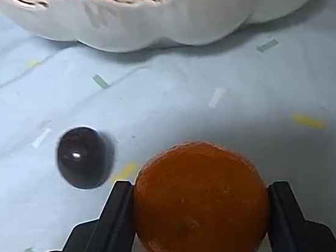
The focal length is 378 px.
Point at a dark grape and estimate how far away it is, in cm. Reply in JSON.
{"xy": [81, 156], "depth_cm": 16.0}
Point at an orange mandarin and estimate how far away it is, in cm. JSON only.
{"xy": [201, 208], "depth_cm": 10.2}
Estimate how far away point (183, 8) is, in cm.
16.9
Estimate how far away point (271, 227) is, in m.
0.109
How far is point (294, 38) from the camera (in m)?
0.229
